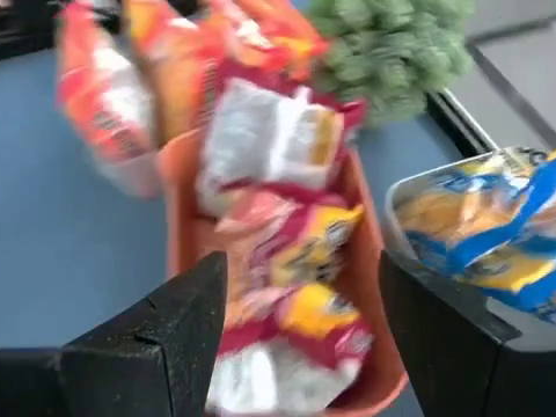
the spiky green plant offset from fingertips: right 8.2 cm, then up 6.2 cm, then forward 21.9 cm
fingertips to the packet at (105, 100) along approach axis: 18.1 cm
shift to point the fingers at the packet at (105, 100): left 13.3 cm, then up 3.3 cm
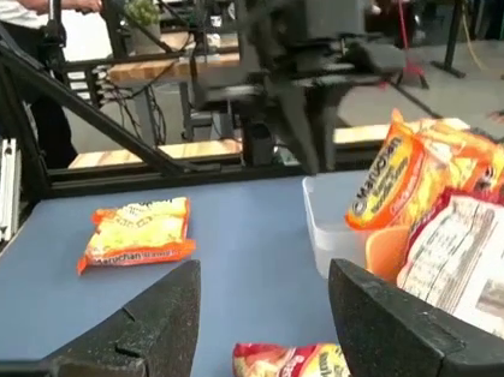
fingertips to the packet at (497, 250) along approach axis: 16.4 cm
